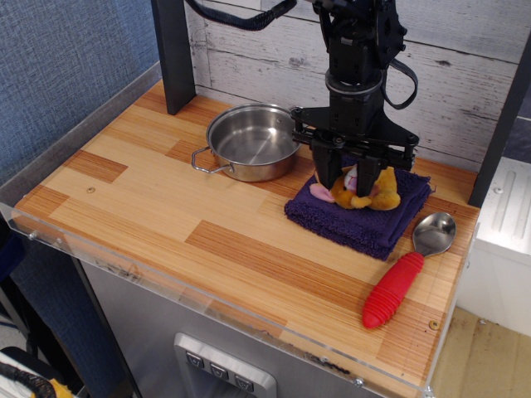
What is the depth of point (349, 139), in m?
0.38
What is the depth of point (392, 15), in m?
0.32
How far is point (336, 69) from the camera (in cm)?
34.9
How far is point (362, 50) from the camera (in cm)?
32.6
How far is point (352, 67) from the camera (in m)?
0.34
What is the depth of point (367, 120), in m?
0.37
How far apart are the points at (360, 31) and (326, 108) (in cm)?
8.5
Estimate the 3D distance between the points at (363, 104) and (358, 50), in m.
0.04
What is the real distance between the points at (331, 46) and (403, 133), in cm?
8.9
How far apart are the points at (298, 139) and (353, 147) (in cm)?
4.9
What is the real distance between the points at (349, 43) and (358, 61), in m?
0.01
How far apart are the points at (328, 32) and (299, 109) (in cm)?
7.9
